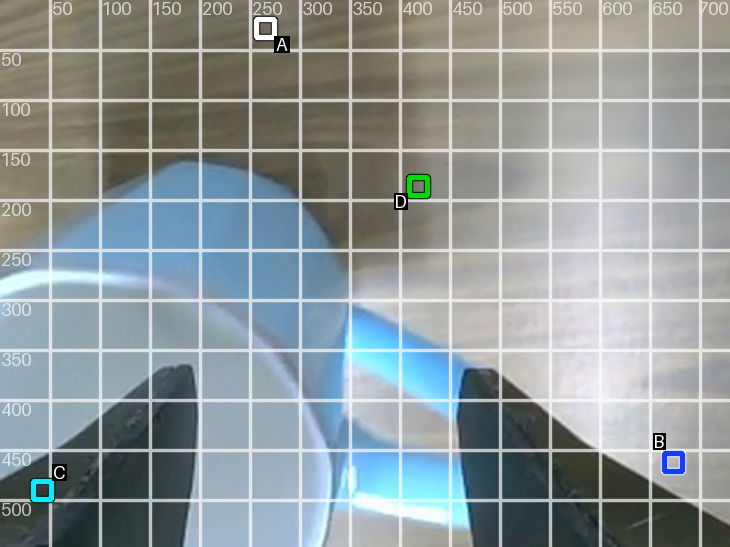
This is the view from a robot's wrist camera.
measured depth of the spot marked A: 233 millimeters
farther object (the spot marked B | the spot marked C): The spot marked B
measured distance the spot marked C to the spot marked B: 203 millimeters
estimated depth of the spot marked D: 241 millimeters
